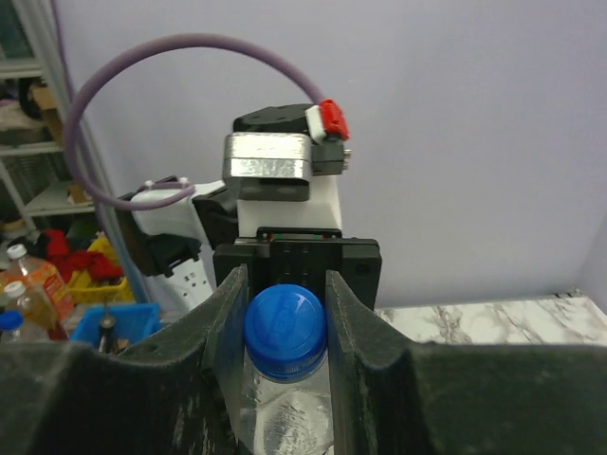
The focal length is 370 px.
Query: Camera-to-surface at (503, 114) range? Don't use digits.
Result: sixty-eight centimetres
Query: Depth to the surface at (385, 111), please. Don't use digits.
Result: sixty-seven centimetres
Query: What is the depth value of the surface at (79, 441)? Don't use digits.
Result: four centimetres
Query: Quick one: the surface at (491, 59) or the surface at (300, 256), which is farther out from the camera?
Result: the surface at (491, 59)
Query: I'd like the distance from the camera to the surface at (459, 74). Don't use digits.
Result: sixty-four centimetres
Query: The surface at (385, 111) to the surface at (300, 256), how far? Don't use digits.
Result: fifty-four centimetres
